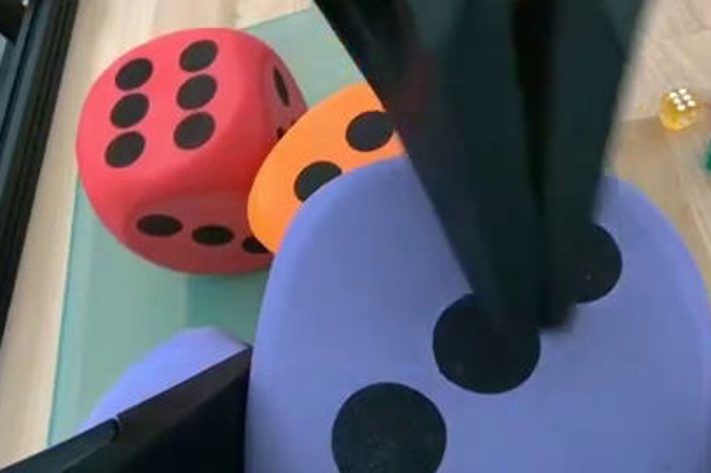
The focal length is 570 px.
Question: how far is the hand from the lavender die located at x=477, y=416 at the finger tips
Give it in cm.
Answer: 3.2 cm.

